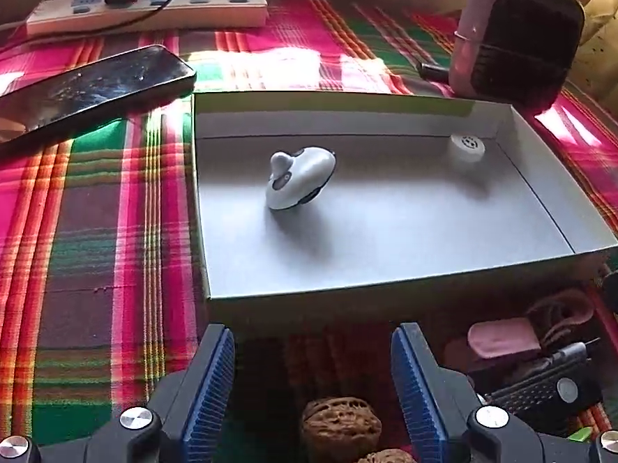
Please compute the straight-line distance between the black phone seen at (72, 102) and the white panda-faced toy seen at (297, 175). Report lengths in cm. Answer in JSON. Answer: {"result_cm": 17.5}
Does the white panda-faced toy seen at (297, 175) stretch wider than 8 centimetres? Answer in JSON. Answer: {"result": false}
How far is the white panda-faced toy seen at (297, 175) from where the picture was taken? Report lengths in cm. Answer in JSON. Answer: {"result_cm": 21.7}
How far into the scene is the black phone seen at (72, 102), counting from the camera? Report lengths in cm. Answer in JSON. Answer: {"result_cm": 25.8}
